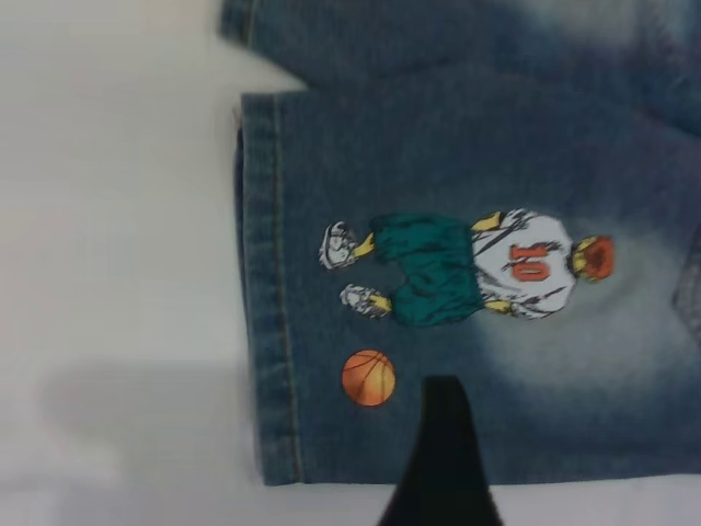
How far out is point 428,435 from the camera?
10.2 cm

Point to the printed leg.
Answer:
[436,271]

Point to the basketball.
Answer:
[368, 378]

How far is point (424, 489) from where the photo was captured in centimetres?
8.8
